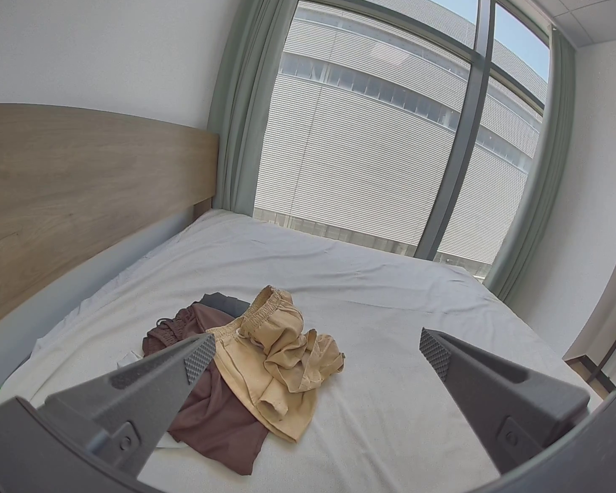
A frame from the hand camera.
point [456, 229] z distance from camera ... 150.1 centimeters
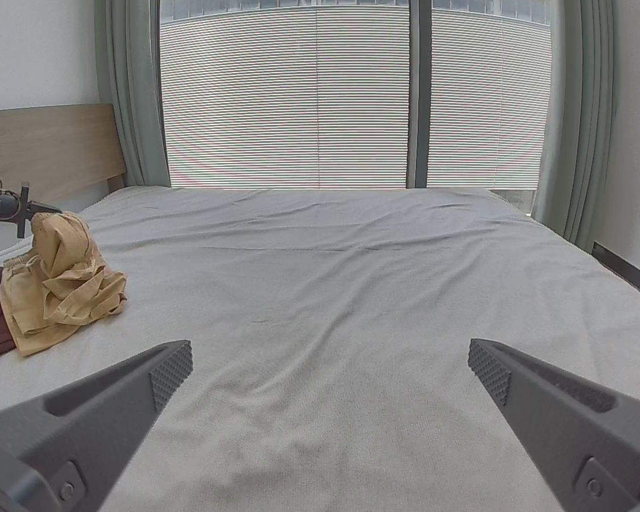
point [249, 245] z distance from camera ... 88.1 centimeters
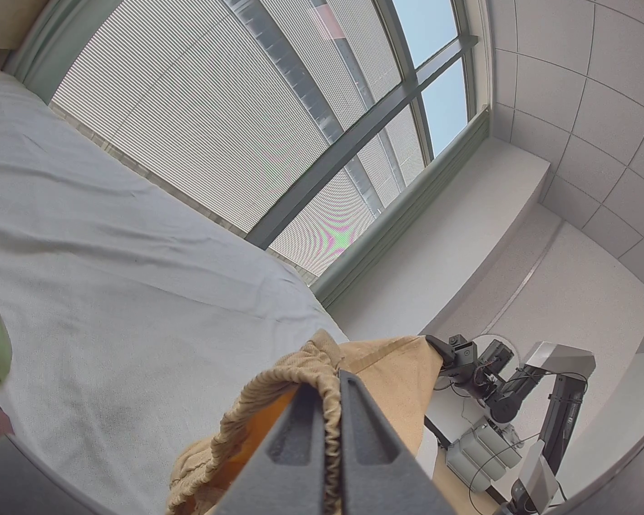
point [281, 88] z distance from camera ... 108.4 centimeters
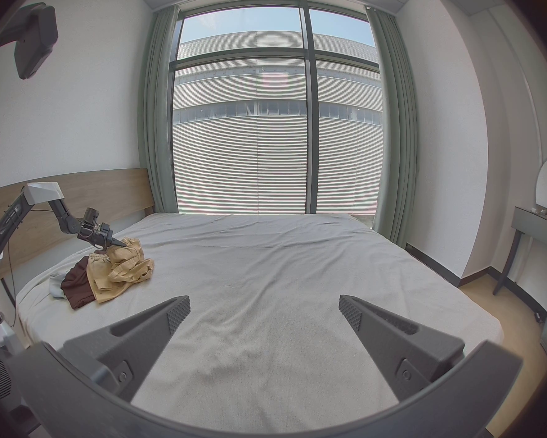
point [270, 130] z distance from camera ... 143.2 centimeters
